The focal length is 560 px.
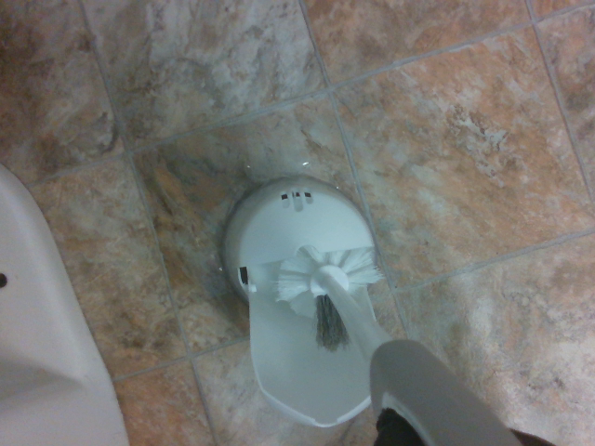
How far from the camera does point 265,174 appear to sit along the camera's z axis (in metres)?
0.532

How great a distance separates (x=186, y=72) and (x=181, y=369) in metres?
0.279

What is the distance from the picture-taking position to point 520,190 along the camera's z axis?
52.4 cm

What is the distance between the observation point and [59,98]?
1.758 ft

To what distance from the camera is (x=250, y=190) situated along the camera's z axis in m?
0.532

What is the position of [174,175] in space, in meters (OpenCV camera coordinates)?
(-0.118, -0.041, 0.534)

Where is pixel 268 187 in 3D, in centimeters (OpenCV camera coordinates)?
(-2.8, -2.9, 52.1)

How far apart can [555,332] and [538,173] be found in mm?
147

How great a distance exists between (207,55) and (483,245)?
12.35 inches

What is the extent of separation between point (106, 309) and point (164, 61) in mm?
241

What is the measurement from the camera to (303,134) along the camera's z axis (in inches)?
20.93

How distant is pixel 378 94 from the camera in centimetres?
52.8

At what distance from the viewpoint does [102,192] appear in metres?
0.536

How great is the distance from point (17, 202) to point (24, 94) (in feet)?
0.340

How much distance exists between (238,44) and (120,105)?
12.6cm

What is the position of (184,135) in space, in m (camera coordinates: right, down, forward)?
(-0.108, -0.079, 0.535)

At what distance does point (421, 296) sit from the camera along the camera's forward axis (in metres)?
0.525

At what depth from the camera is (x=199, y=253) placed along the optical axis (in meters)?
0.532
